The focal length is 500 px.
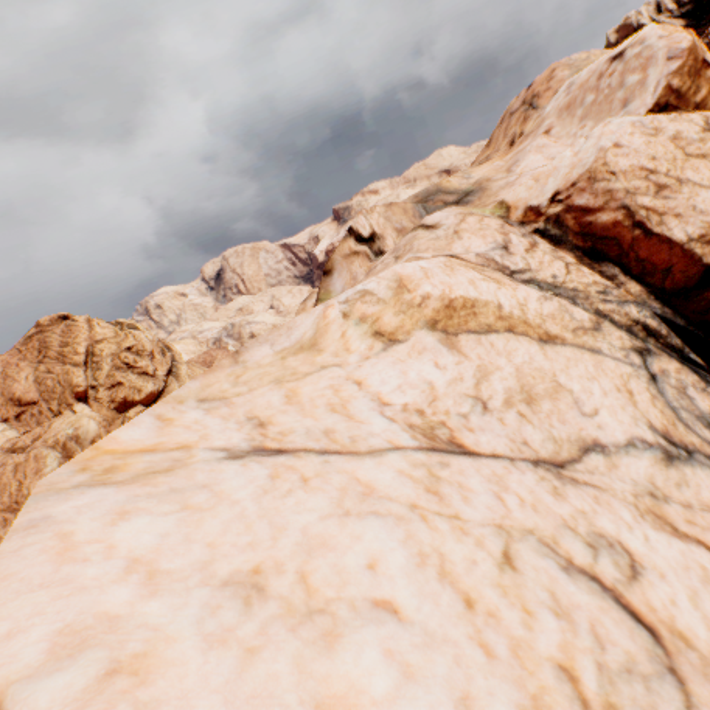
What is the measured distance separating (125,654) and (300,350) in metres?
5.56

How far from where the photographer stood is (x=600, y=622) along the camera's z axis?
4.55m

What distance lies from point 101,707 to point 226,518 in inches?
68.6

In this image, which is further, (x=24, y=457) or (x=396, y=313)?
(x=24, y=457)

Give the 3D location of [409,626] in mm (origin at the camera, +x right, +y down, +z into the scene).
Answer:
(420, 1996, 3879)

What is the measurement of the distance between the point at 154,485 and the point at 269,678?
2.46m

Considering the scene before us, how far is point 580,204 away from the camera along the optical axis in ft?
39.9

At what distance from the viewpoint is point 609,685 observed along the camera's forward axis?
3.97 m

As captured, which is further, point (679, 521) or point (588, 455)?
point (588, 455)

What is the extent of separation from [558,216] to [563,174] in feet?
4.56

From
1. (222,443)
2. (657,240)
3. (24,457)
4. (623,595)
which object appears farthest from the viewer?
(24,457)

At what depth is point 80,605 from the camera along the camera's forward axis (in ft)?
12.2

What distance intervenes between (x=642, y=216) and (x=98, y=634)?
12.7 metres

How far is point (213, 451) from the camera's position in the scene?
5817 mm

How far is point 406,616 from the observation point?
13.0 feet

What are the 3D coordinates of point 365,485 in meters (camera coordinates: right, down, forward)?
(0.13, 1.35, 5.42)

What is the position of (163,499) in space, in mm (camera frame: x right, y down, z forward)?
(-1774, 1326, 4910)

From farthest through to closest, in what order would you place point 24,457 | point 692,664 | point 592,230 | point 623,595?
point 24,457
point 592,230
point 623,595
point 692,664

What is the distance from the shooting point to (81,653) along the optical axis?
11.1ft

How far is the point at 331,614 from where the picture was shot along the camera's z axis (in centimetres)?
377

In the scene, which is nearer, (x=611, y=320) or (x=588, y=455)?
(x=588, y=455)

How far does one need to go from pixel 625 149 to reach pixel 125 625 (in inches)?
540

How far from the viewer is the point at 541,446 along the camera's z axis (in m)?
7.42
